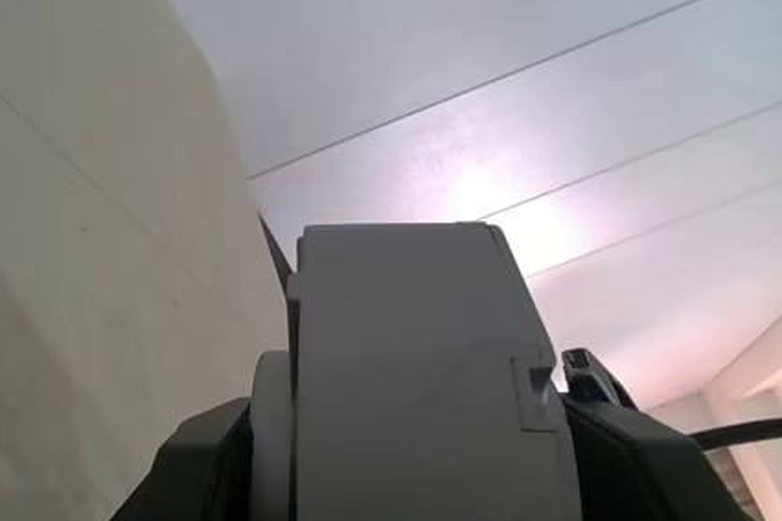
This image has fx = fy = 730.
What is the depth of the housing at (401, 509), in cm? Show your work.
Real size ~ 2.9 cm
Opposite edges: (297, 509), (580, 509)
Size in the image = 580 - 297 = 283 px
Depth = focal length * real size / size in the image = 730 * 2.9 / 283 = 7.5 cm
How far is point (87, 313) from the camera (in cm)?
25.6
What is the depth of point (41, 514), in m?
0.186
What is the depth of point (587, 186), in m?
1.028
